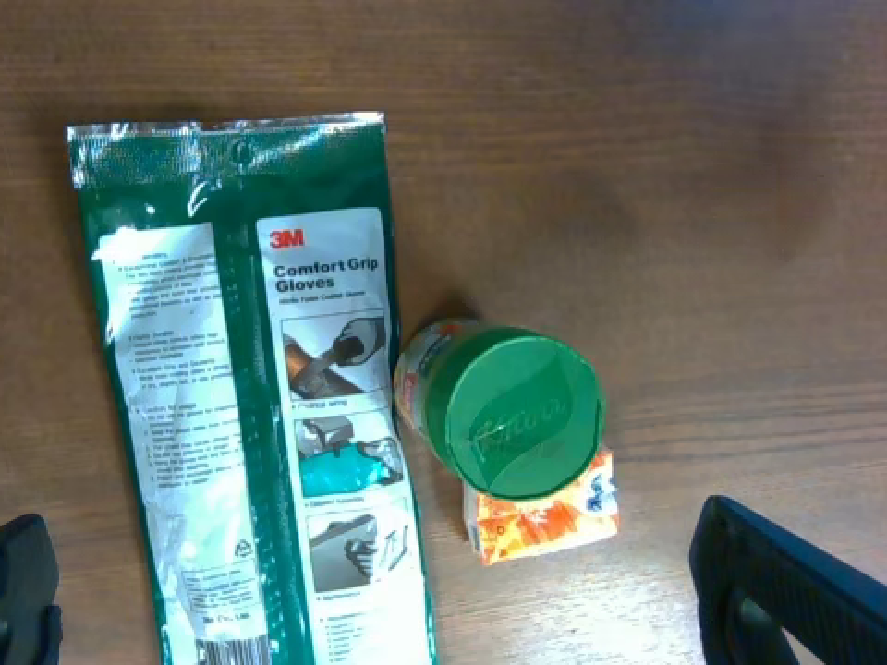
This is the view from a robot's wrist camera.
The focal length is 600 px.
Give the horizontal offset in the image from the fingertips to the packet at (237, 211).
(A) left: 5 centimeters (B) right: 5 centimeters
(A)
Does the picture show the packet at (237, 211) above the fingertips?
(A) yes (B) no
(A)
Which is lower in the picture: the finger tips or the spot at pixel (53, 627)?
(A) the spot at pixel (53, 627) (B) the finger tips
(A)
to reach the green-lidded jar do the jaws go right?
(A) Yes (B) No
(A)
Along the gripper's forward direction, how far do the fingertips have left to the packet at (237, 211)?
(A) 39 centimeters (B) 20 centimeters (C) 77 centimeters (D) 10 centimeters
(B)
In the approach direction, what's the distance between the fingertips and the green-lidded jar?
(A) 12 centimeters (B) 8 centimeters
(A)
